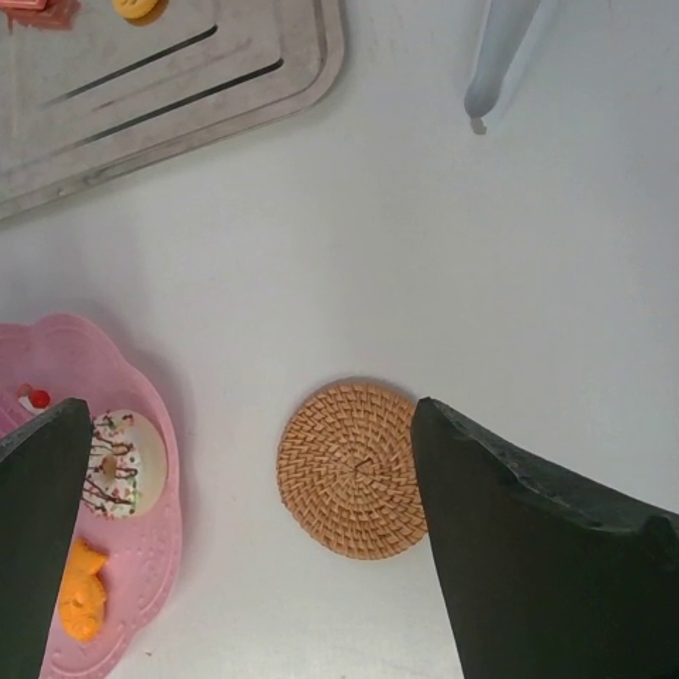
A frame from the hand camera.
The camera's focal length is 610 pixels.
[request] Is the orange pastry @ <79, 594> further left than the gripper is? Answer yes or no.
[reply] Yes.
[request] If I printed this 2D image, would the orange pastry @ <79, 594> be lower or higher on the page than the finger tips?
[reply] In the 2D image, the orange pastry @ <79, 594> appears lower than the finger tips.
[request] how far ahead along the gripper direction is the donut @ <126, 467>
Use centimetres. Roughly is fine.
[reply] It's 9 centimetres.
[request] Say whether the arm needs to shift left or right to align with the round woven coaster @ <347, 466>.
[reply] Hmm, right.
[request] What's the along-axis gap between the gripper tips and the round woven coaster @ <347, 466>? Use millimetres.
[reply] Around 82 millimetres to go.
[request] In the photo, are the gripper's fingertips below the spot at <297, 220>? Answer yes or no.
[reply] Yes.
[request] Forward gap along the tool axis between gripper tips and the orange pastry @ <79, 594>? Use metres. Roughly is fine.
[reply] 0.04 metres along the approach axis.
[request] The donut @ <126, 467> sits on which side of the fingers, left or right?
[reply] Pretty sure it's left.
